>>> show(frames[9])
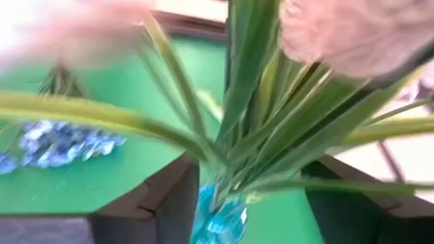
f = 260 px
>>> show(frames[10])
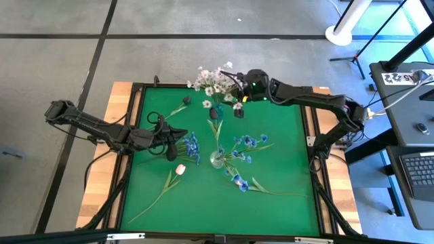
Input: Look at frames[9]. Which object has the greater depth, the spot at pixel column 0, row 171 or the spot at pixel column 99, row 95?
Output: the spot at pixel column 99, row 95
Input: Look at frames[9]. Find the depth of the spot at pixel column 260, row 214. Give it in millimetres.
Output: 332 millimetres
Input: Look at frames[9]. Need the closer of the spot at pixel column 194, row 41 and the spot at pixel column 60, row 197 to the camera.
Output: the spot at pixel column 60, row 197
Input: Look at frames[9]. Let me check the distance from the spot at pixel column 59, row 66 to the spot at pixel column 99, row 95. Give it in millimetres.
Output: 87 millimetres
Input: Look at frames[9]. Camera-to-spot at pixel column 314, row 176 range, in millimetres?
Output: 92 millimetres
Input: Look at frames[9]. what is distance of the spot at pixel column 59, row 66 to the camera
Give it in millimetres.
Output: 412 millimetres
